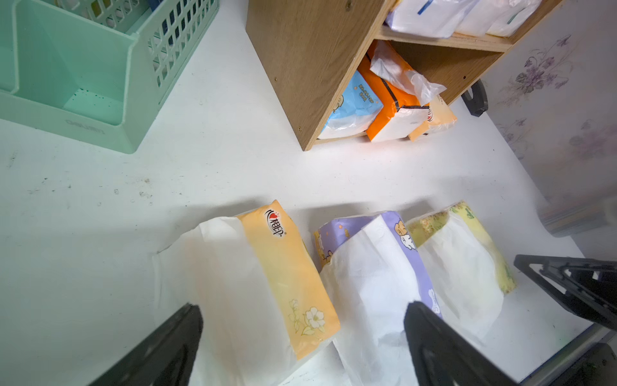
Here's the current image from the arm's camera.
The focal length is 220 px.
Is the gripper going to be short of the orange pack @ (401, 115) even after moving 40 centimetres in the direction it points?
no
Left or right: which way must the jaws travel to line up with the orange pack @ (401, 115)?
right
Estimate the vertical offset, in the tool frame, from the end-effector axis to the orange pack @ (401, 115). Answer in centimetres. No need to be exact. Just the number. Positive means up.
4
